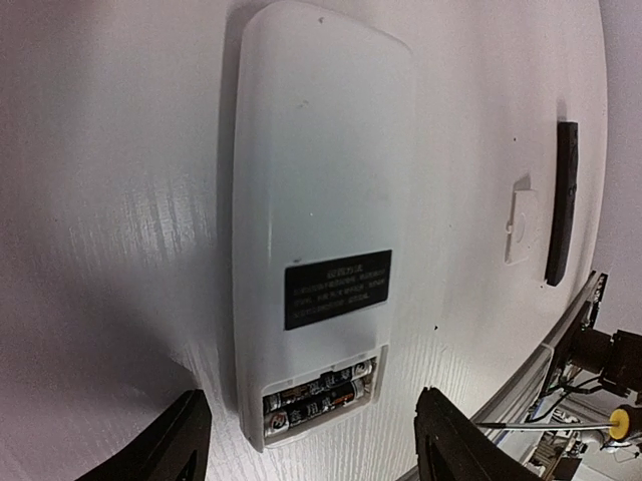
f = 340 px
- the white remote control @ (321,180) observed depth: 3.2 in
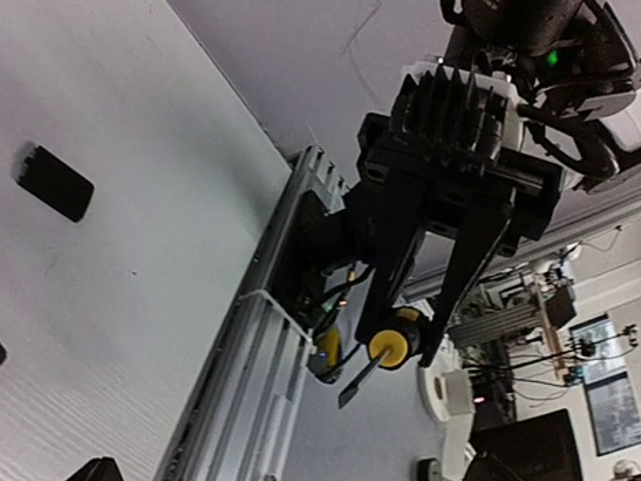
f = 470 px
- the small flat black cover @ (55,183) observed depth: 11.9 in
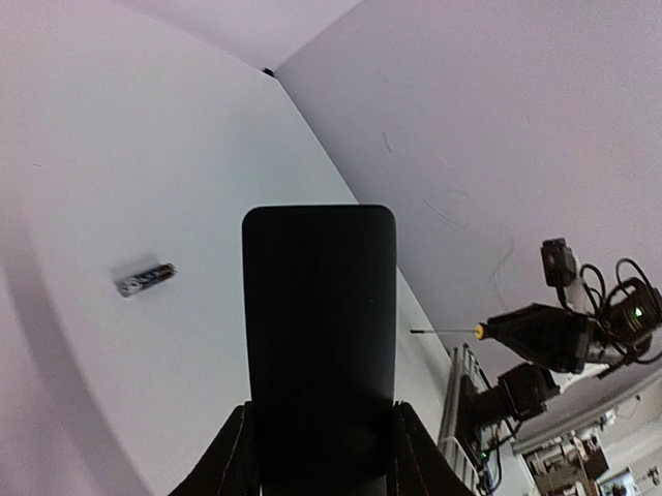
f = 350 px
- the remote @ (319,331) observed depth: 3.2 in
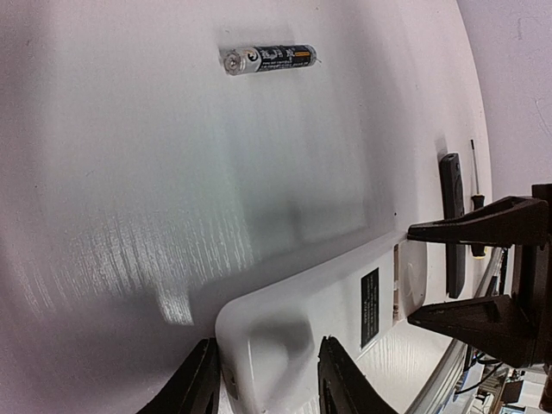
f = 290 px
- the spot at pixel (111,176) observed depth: 3.0 in
